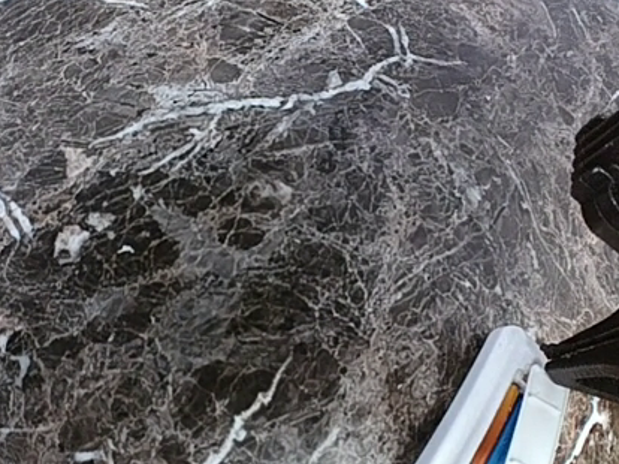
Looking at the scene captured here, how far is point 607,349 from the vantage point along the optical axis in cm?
16.9

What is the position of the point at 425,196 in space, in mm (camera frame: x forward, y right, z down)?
(256, 59, -18)

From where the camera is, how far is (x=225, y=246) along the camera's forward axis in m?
0.208

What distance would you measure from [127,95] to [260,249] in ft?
0.304

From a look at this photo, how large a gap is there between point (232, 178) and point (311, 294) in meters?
0.060

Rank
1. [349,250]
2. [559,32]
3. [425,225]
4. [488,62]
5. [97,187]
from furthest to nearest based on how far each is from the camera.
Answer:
1. [559,32]
2. [488,62]
3. [425,225]
4. [349,250]
5. [97,187]

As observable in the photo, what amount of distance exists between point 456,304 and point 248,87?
145 mm

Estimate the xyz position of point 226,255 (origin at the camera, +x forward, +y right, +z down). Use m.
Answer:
(0.207, -0.034, 0.009)

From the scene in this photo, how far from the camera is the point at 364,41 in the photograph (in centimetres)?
28.2

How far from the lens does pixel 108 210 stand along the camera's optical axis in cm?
19.5

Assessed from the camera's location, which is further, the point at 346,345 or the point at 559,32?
the point at 559,32

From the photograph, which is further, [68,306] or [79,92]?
[79,92]

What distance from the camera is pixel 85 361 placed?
0.564 feet

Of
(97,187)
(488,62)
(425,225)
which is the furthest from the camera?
(488,62)

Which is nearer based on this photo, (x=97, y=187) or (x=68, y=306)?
(x=68, y=306)

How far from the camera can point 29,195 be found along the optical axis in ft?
0.604

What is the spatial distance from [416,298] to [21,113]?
0.196 m

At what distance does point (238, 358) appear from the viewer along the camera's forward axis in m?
0.194

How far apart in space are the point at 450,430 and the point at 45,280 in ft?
0.576

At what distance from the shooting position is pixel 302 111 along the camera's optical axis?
0.811 ft

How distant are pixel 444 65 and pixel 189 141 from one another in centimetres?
17.3

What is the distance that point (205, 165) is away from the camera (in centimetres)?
21.8

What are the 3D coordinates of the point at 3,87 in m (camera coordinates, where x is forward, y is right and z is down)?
(0.195, -0.135, -0.067)
